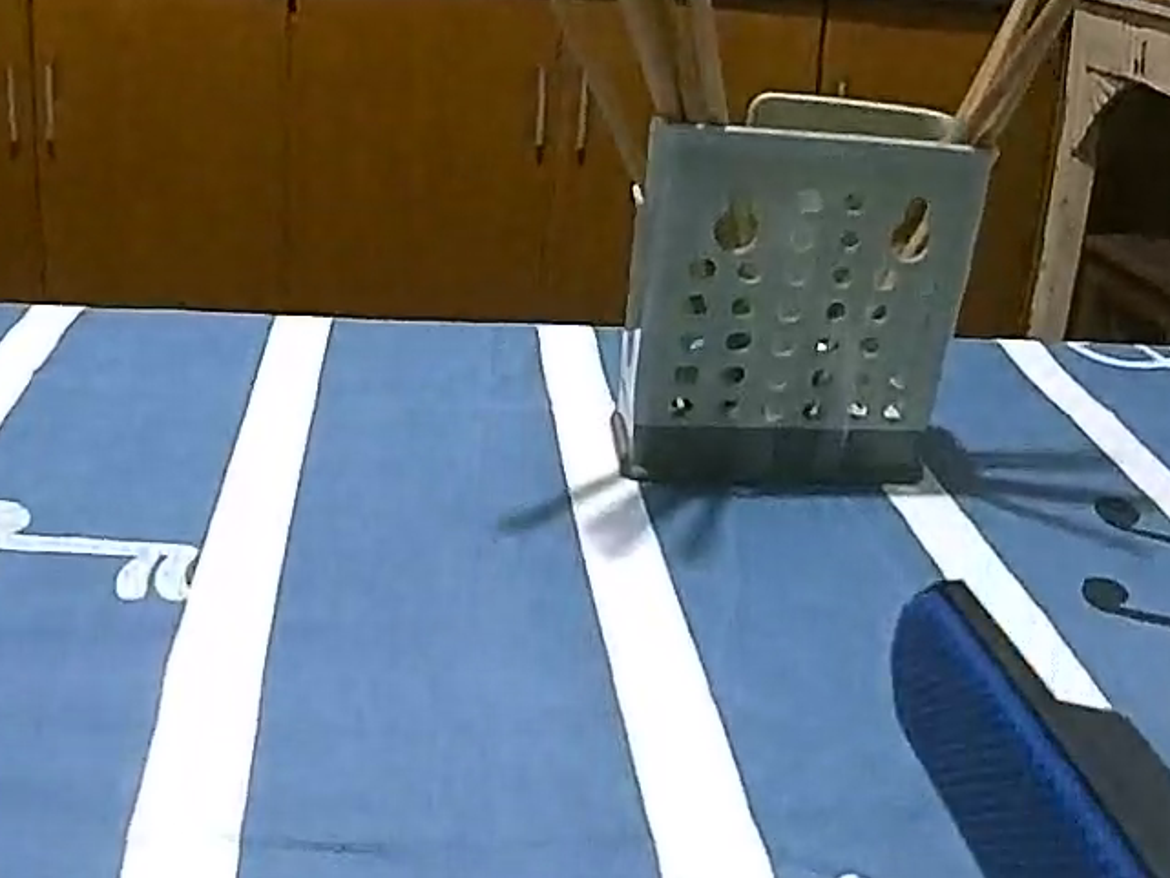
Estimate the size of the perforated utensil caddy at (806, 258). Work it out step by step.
Real size ≈ 15.6 cm
Edges: (779, 481), (826, 99)
Apparent size = sqrt((826 - 779)^2 + (481 - 99)^2) = 385 px
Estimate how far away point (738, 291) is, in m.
0.406
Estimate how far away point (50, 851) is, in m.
0.241
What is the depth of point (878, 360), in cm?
41.6
